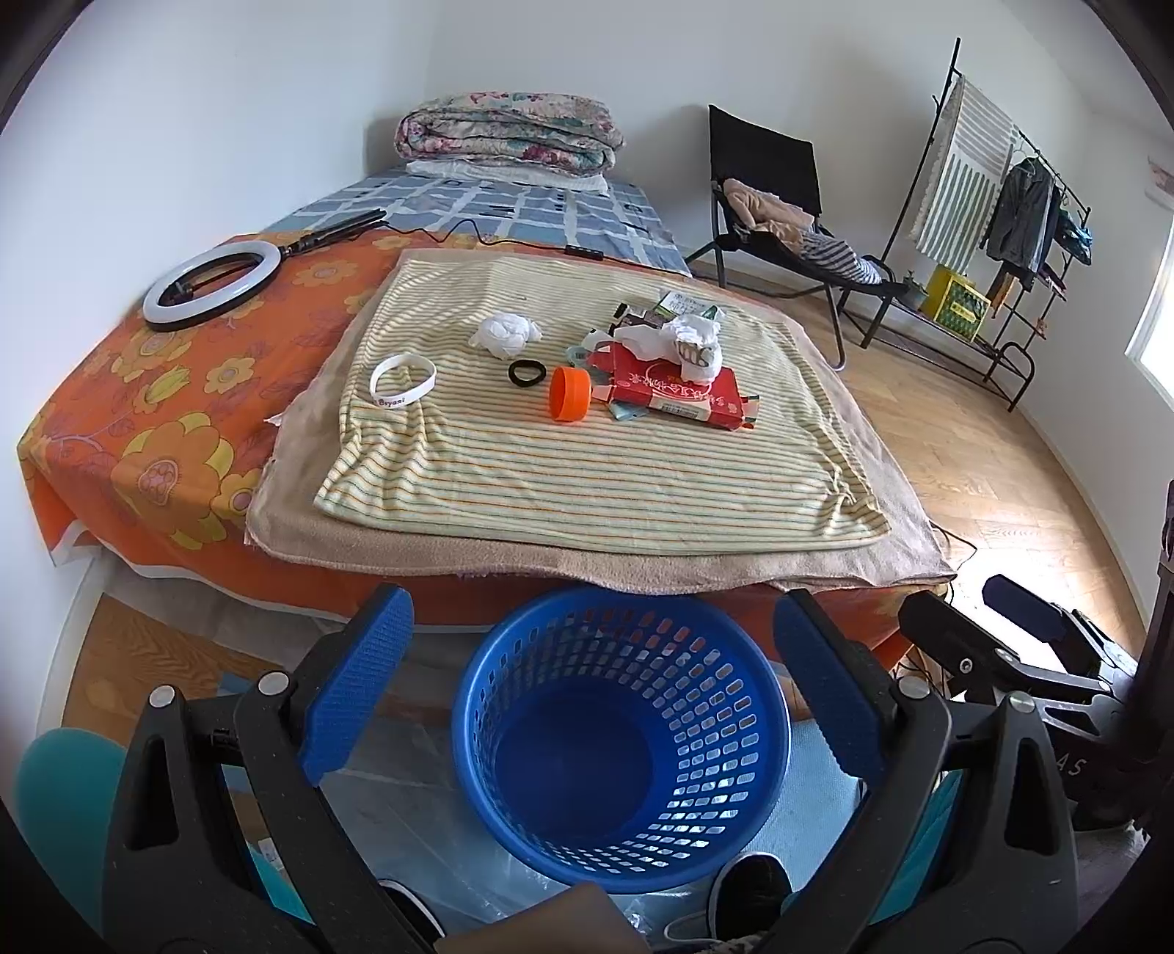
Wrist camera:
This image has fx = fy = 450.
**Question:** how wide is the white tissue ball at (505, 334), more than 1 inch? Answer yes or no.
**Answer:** Yes.

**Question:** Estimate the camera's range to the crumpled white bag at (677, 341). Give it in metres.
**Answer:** Around 0.403 metres.

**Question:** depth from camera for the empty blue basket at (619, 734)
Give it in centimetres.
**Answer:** Around 47.8 centimetres.

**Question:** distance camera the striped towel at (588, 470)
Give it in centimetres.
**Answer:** Around 35.9 centimetres.

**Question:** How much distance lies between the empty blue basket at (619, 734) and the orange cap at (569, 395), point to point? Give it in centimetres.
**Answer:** Around 40.5 centimetres.

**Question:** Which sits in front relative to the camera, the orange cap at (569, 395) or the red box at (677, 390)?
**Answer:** The orange cap.

